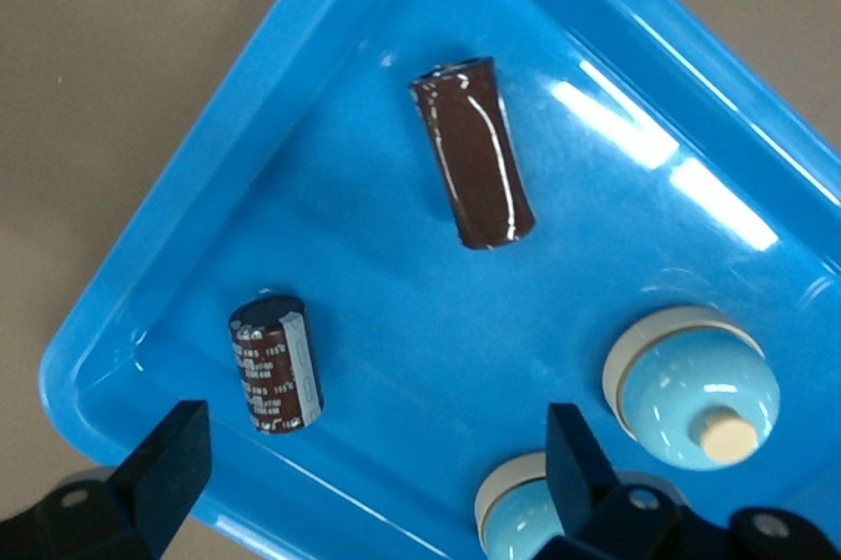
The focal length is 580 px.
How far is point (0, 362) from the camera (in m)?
0.25
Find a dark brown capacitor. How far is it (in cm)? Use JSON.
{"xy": [269, 328], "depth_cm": 20.8}
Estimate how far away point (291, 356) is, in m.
0.21
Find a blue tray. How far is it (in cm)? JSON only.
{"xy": [677, 182], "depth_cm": 21.9}
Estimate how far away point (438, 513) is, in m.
0.27
